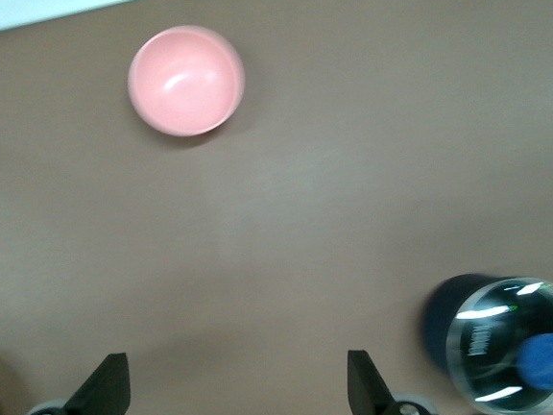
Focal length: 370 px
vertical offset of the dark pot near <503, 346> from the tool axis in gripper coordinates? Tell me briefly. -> Go 11.4 centimetres down.
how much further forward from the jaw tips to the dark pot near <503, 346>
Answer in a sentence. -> Along where the gripper points, the separation between its tips and the dark pot near <503, 346> is 25.2 centimetres.
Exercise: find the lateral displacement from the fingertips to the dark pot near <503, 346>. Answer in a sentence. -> In the left-right direction, the dark pot near <503, 346> is displaced from the claw by 29.3 centimetres right.
